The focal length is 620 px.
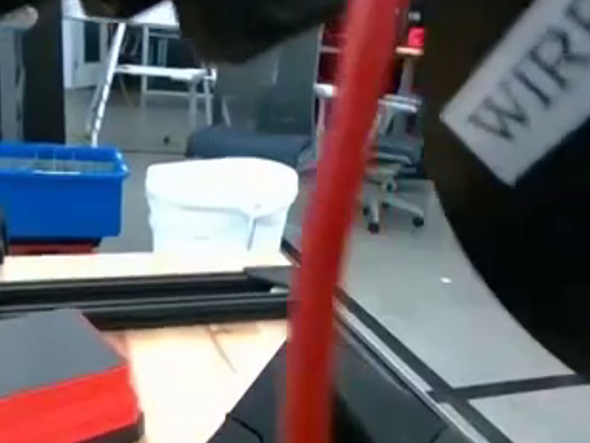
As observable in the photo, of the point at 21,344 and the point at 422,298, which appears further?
the point at 422,298

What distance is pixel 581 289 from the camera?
2.47 inches

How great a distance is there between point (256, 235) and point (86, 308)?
114.3 cm

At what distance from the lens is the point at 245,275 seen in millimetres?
623

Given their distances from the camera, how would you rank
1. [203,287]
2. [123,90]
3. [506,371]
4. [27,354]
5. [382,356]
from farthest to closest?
[123,90] → [506,371] → [203,287] → [382,356] → [27,354]

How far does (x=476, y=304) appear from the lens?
2640 millimetres

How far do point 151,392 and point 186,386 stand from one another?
2.6 cm

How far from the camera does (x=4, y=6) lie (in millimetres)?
72

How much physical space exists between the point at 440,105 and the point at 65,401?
1.139 ft

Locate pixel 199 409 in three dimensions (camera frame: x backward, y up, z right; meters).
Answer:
(-0.428, -0.134, -0.068)

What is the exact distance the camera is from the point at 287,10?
78mm

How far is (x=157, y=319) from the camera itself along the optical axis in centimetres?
53.6

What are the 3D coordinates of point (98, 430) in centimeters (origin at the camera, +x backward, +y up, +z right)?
(-36.6, -12.9, -12.1)

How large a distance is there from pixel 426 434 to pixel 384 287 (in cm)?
265.7

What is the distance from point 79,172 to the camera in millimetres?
1813

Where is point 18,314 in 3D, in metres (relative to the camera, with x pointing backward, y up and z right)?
(-0.491, -0.076, -0.228)

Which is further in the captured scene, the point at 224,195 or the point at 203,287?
the point at 224,195

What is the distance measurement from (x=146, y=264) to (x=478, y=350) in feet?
5.97

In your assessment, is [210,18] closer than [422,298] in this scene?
Yes

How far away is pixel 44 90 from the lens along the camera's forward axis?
127.34 inches

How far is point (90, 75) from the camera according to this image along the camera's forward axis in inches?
184.92

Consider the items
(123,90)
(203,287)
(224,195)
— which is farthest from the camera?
(123,90)

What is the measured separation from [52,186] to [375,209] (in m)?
2.19
